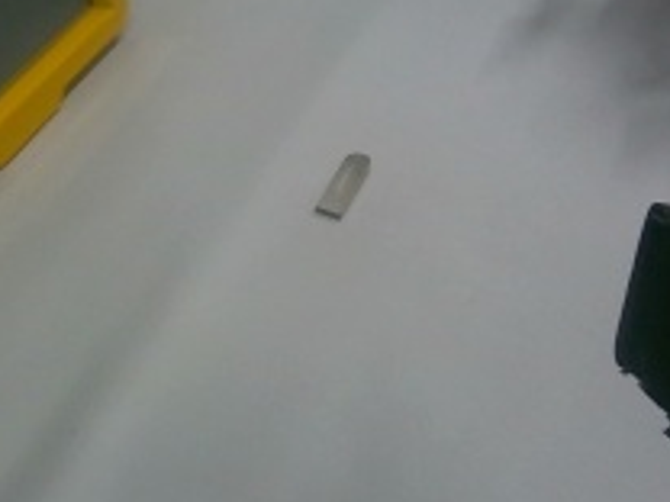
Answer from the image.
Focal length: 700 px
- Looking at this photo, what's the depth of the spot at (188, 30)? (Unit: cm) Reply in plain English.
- 39.4cm or so.
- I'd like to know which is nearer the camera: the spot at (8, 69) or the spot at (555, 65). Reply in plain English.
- The spot at (8, 69) is closer to the camera.
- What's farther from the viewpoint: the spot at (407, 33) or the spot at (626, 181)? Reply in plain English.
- The spot at (407, 33), it's more distant.
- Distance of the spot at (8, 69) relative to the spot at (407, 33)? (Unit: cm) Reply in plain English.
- Best guess: 21.4cm.
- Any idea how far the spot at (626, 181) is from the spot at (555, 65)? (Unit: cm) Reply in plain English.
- 8.1cm
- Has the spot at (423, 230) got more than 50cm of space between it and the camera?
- no
